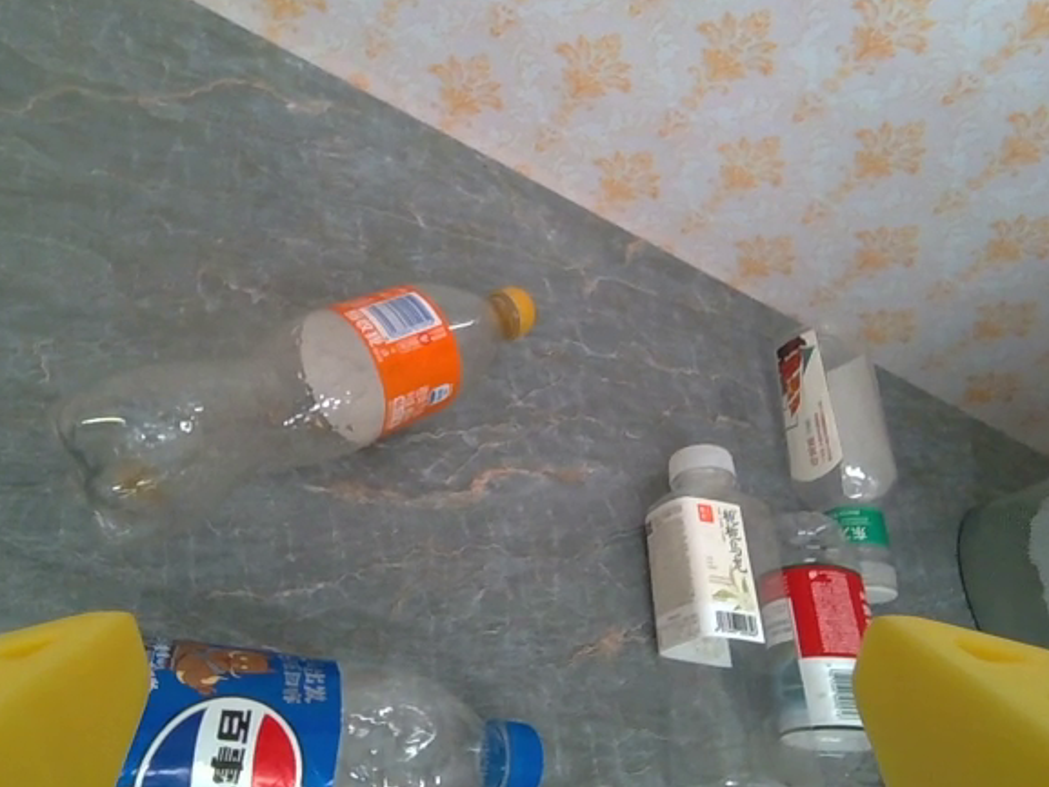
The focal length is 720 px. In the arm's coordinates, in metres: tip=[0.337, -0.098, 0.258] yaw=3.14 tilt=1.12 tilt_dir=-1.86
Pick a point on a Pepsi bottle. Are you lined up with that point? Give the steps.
Pepsi bottle: pixel (255, 747)
Spot straight below the gripper: (220, 777)
Gap right in the picture ≈ 0.010 m
Gap up in the picture ≈ 0.010 m
Picture right, in the arm's axes = (cos(yaw), sin(yaw)) = (cos(3.14), sin(3.14)) = (-1.000, 0.002)
Picture up, in the arm's axes = (-sin(yaw), cos(yaw)) = (-0.002, -1.000)
Move = gap right · picture right + gap up · picture up = 0.010 · (-1.000, 0.002) + 0.010 · (-0.002, -1.000) = (-0.010, -0.010) m
Target = tip + move = (0.337, -0.098) + (-0.010, -0.010) = (0.327, -0.108) m
Distance to move = √((-0.010)² + (-0.010)²) = 0.014 m
Lined up (within 0.02 m)? 0.014 < 0.02, so yes
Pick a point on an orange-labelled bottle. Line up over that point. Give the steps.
Orange-labelled bottle: pixel (375, 362)
Spot straight below the gripper: (220, 777)
Gap right in the picture ≈ 0.032 m
Gap up in the picture ≈ 0.169 m
Picture right, in the arm's axes = (cos(yaw), sin(yaw)) = (cos(3.14), sin(3.14)) = (-1.000, 0.002)
Picture up, in the arm's axes = (-sin(yaw), cos(yaw)) = (-0.002, -1.000)
Move = gap right · picture right + gap up · picture up = 0.032 · (-1.000, 0.002) + 0.169 · (-0.002, -1.000) = (-0.032, -0.169) m
Target = tip + move = (0.337, -0.098) + (-0.032, -0.169) = (0.305, -0.267) m
Distance to move = √((-0.032)² + (-0.169)²) = 0.172 m
Lined up to begin with (within 0.02 m)? 0.172 ≥ 0.02, so no
